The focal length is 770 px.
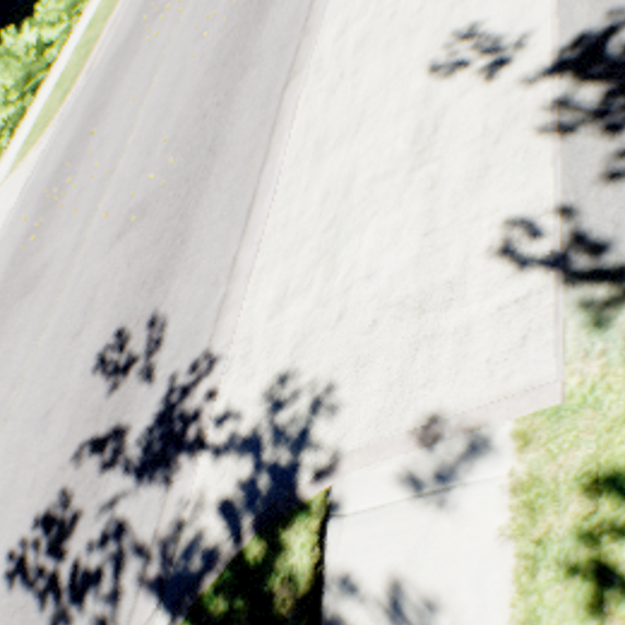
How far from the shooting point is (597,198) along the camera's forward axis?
5.20 meters

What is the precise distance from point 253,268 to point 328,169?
1249 millimetres

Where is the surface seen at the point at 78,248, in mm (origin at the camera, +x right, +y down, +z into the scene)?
(-3747, -971, 12350)

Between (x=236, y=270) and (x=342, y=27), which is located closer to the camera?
(x=236, y=270)

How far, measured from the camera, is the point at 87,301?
10690 mm

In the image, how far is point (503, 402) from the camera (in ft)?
15.2

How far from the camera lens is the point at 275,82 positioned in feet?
34.1

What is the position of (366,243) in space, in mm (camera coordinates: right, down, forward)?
(456, -562, 6641)

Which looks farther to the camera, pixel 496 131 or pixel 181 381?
pixel 181 381

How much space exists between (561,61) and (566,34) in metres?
0.32

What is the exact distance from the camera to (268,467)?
5846mm

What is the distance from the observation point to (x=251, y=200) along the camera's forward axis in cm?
884

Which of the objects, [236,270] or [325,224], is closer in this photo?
[325,224]

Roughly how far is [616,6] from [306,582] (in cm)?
502

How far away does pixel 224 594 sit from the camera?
17.3ft

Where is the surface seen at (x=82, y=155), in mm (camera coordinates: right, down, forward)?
(-4543, -3045, 15426)

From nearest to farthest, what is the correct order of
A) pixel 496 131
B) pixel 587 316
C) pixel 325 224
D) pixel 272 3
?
pixel 587 316, pixel 496 131, pixel 325 224, pixel 272 3

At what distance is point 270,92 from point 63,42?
1714 cm

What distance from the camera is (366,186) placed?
717 centimetres

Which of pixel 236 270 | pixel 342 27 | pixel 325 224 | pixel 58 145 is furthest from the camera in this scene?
pixel 58 145

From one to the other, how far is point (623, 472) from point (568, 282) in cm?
143

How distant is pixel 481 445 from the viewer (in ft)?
14.9

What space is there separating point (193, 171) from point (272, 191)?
2.46m
